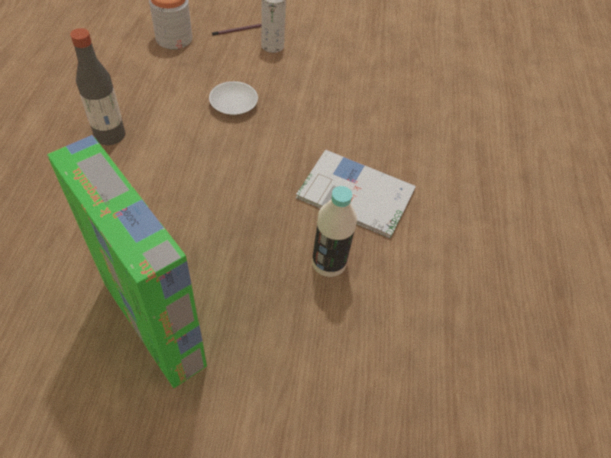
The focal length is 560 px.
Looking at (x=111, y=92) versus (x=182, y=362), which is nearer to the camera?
(x=182, y=362)

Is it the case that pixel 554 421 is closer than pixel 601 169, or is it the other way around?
pixel 554 421

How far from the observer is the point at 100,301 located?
89.1 centimetres

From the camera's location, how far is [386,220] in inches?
39.80

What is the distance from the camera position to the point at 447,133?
1.172m

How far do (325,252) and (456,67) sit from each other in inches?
26.30

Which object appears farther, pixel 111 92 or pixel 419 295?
pixel 111 92

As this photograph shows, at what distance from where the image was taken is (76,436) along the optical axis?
77.0 centimetres

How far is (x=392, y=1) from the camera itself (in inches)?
56.99

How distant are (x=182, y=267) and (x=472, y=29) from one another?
111.1 cm

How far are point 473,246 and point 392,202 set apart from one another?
165mm

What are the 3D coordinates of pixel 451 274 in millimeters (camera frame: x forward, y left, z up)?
(967, -254, -79)

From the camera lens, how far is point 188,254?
95.4cm

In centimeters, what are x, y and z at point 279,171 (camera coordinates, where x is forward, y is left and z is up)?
(107.9, 5.0, 11.2)

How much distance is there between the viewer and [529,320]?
92.4 cm

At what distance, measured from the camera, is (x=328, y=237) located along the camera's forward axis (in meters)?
0.859

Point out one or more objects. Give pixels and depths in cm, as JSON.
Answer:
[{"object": "pen", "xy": [236, 29], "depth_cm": 132.0}, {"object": "bottle", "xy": [97, 91], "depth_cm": 98.2}, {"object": "box", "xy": [134, 257], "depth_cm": 58.5}, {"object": "bowl", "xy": [233, 98], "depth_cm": 118.5}]

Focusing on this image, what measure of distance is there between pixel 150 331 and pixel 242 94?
2.141 feet
